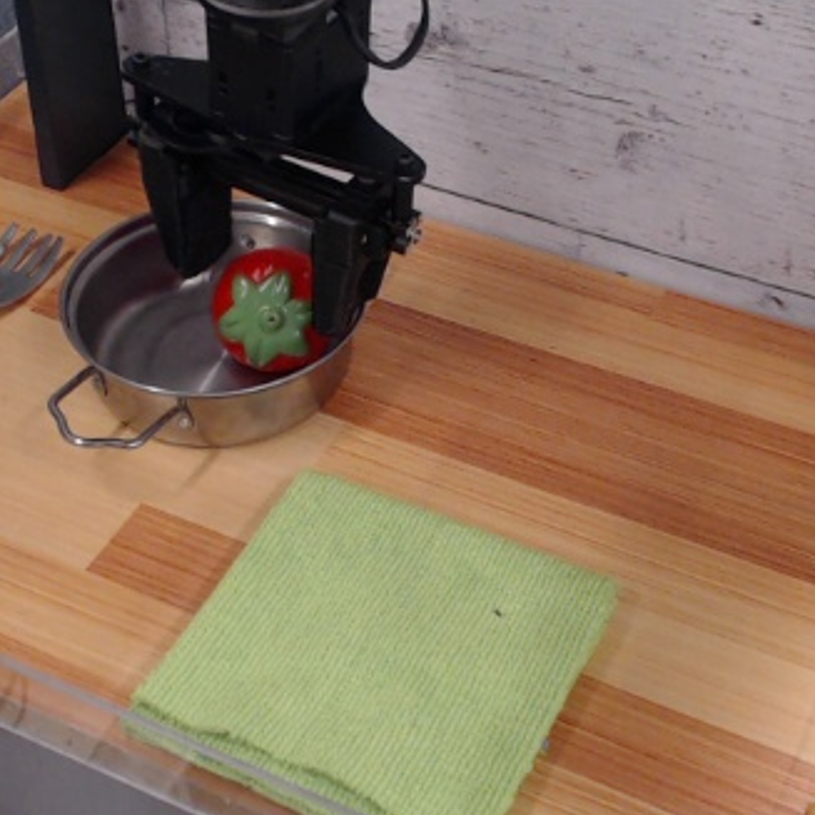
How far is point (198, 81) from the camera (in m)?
0.455
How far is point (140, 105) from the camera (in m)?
0.466
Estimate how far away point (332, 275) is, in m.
0.454
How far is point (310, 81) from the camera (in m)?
0.429
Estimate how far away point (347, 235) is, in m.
0.440
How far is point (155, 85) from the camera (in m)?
0.452
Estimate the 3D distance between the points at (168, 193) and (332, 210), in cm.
6.0
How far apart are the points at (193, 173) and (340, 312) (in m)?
0.064
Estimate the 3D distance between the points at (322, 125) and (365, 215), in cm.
3.0
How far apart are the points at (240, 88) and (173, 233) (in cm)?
6.6
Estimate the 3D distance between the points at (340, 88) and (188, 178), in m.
0.057
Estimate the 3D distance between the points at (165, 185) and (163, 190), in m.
0.003
